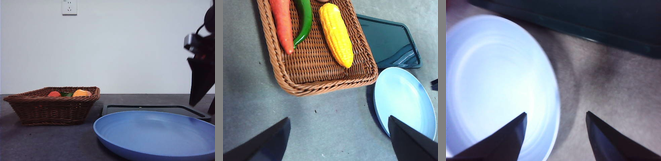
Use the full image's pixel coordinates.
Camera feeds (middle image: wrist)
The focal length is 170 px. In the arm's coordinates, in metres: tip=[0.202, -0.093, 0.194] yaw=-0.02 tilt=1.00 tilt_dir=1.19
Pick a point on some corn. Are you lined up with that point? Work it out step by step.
Corn: pixel (336, 34)
Going straight down, the gripper lands at: (283, 155)
Offset right in the picture ≈ 0.052 m
Offset up in the picture ≈ 0.215 m
Picture right, in the arm's axes = (cos(yaw), sin(yaw)) = (cos(-0.02), sin(-0.02)) = (1.000, -0.020)
Picture up, in the arm's axes = (-sin(yaw), cos(yaw)) = (0.020, 1.000)
Move = offset right × picture right + offset up × picture up = 0.052 × (1.000, -0.020) + 0.215 × (0.020, 1.000) = (0.056, 0.214) m
Target = tip + move = (0.202, -0.093) + (0.056, 0.214) = (0.258, 0.121) m
Distance to move = √(0.056² + 0.214²) = 0.221 m
Lined up (within 0.02 m)? 0.221 ≥ 0.02, so no
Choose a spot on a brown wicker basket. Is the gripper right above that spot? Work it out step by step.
Brown wicker basket: pixel (329, 81)
Going straight down, the gripper lands at: (283, 155)
Offset right in the picture ≈ 0.048 m
Offset up in the picture ≈ 0.112 m
Picture right, in the arm's axes = (cos(yaw), sin(yaw)) = (cos(-0.02), sin(-0.02)) = (1.000, -0.020)
Picture up, in the arm's axes = (-sin(yaw), cos(yaw)) = (0.020, 1.000)
Move = offset right × picture right + offset up × picture up = 0.048 × (1.000, -0.020) + 0.112 × (0.020, 1.000) = (0.050, 0.111) m
Target = tip + move = (0.202, -0.093) + (0.050, 0.111) = (0.252, 0.018) m
Distance to move = √(0.050² + 0.111²) = 0.122 m
Lined up (within 0.02 m)? 0.122 ≥ 0.02, so no
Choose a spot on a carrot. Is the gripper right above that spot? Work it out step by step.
Carrot: pixel (280, 16)
Going straight down, the gripper lands at: (283, 155)
Offset right in the picture ≈ -0.053 m
Offset up in the picture ≈ 0.213 m
Picture right, in the arm's axes = (cos(yaw), sin(yaw)) = (cos(-0.02), sin(-0.02)) = (1.000, -0.020)
Picture up, in the arm's axes = (-sin(yaw), cos(yaw)) = (0.020, 1.000)
Move = offset right × picture right + offset up × picture up = -0.053 × (1.000, -0.020) + 0.213 × (0.020, 1.000) = (-0.049, 0.214) m
Target = tip + move = (0.202, -0.093) + (-0.049, 0.214) = (0.153, 0.121) m
Distance to move = √((-0.049)² + 0.214²) = 0.220 m
Lined up (within 0.02 m)? 0.220 ≥ 0.02, so no
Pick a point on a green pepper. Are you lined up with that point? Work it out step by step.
Green pepper: pixel (303, 14)
Going straight down, the gripper lands at: (283, 155)
Offset right in the picture ≈ -0.014 m (measured in the arm's xy plane; from this camera angle, the point appears right of the landing spot)
Offset up in the picture ≈ 0.249 m
Picture right, in the arm's axes = (cos(yaw), sin(yaw)) = (cos(-0.02), sin(-0.02)) = (1.000, -0.020)
Picture up, in the arm's axes = (-sin(yaw), cos(yaw)) = (0.020, 1.000)
Move = offset right × picture right + offset up × picture up = -0.014 × (1.000, -0.020) + 0.249 × (0.020, 1.000) = (-0.009, 0.249) m
Target = tip + move = (0.202, -0.093) + (-0.009, 0.249) = (0.193, 0.156) m
Distance to move = √((-0.009)² + 0.249²) = 0.249 m
Lined up (within 0.02 m)? 0.249 ≥ 0.02, so no
